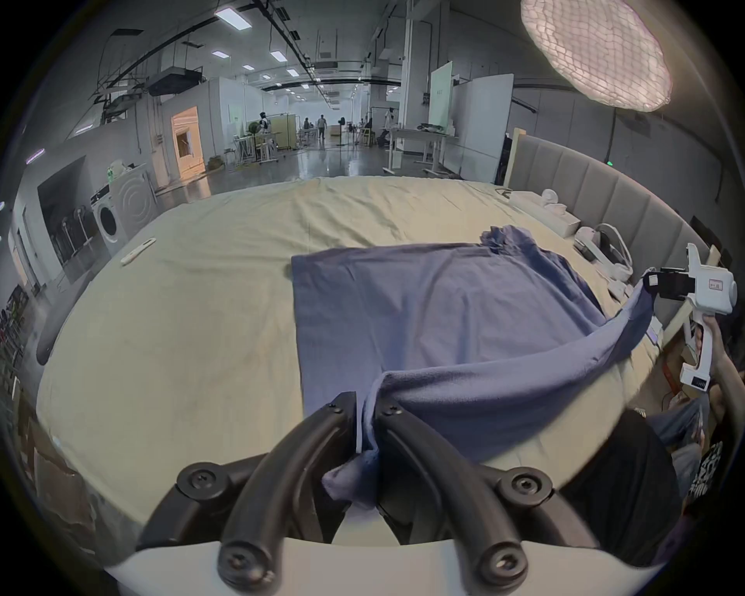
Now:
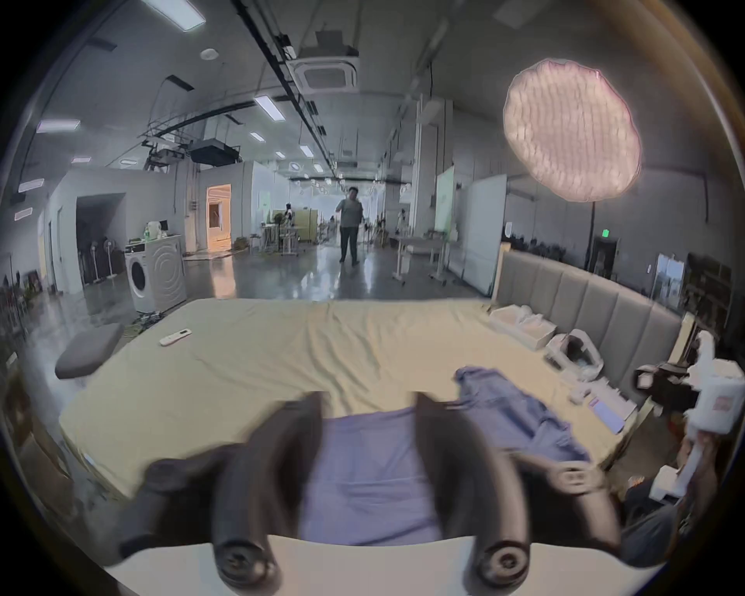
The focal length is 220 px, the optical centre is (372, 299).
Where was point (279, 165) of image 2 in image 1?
[248, 78]
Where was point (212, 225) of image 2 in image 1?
[182, 154]
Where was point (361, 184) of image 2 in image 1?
[343, 87]
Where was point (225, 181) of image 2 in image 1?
[190, 105]
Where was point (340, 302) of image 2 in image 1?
[333, 178]
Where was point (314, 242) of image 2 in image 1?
[295, 148]
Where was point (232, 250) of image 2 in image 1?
[206, 171]
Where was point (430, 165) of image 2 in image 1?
[422, 62]
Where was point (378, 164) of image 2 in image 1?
[361, 64]
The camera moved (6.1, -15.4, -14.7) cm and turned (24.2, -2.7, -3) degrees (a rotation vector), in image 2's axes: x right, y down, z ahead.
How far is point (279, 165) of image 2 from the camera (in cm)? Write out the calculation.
In image 1: (248, 78)
Lens distortion: too large to triangulate
Depth by eye ≈ 638.8 cm
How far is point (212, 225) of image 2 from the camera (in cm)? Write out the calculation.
In image 1: (182, 154)
Lens distortion: too large to triangulate
Depth by eye ≈ 590.0 cm
